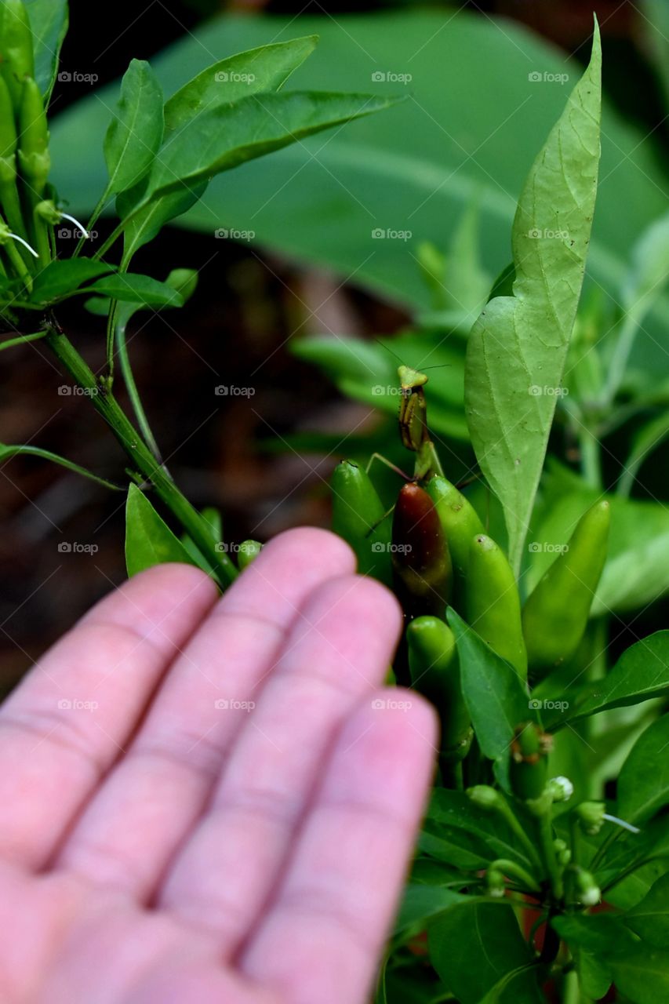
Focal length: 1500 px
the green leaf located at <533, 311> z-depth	288 mm
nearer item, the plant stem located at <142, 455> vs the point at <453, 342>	the plant stem located at <142, 455>
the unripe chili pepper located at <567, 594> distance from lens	305 mm
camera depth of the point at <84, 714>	298 mm
